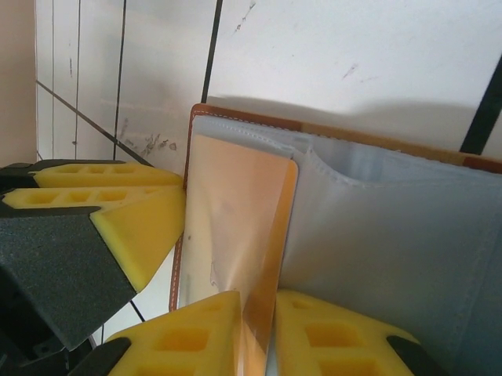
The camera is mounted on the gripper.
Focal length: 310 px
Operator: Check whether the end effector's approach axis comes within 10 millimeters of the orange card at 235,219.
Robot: No.
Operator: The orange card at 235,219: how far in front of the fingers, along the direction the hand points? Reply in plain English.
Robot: To be level with the orange card at 235,219, the gripper must still advance 1.7 centimeters.
